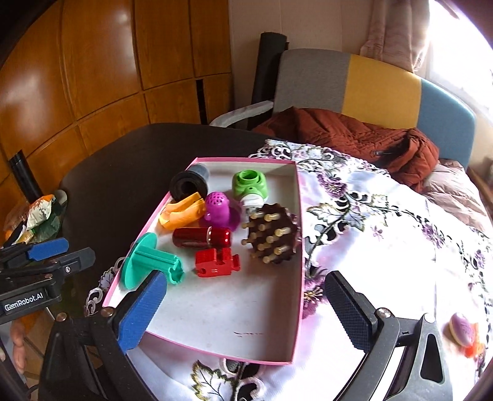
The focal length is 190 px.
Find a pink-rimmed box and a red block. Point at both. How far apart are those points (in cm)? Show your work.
Pink-rimmed box: pixel (245, 315), depth ≈ 16.6 cm
Red block: pixel (213, 262), depth ≈ 17.9 cm
Gap across the image ≈ 6.0 cm
Depth gap = 17.9 - 16.6 = 1.3 cm
Total distance = √(gap across the image² + depth gap²) = √(6.0² + 1.3²) = 6.1 cm
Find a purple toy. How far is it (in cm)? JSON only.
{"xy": [219, 215], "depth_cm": 23.4}
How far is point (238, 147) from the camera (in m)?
0.438
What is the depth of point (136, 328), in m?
0.066
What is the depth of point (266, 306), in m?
0.172
